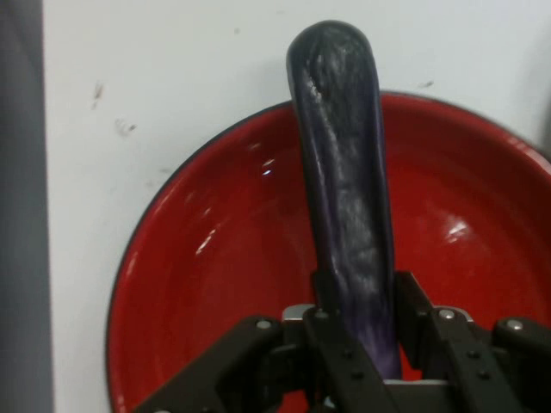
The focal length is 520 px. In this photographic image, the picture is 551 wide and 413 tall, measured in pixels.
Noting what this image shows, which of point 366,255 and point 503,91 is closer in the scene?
point 366,255

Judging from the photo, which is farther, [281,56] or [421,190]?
[281,56]

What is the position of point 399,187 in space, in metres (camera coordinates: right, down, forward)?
(0.065, -0.010, 0.274)

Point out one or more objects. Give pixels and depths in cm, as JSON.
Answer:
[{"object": "red plate", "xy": [188, 283], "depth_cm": 28.3}, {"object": "eggplant", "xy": [342, 181], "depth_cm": 18.6}]

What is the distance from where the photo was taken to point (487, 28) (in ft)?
0.96

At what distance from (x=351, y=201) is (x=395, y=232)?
91 millimetres

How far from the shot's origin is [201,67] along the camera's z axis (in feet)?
1.08

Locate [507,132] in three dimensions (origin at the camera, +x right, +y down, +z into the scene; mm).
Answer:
(109, -35, 248)

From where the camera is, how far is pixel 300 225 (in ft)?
0.92

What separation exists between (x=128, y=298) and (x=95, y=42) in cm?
19.2

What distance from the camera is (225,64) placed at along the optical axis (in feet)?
1.07

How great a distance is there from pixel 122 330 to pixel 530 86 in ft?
0.80

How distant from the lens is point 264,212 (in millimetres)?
286

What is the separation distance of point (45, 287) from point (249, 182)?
0.14 meters

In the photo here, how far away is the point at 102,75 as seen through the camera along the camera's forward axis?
0.35 m

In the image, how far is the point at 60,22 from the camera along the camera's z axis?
37.1 centimetres

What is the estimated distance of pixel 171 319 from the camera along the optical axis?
0.913ft

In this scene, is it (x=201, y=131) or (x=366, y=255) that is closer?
(x=366, y=255)
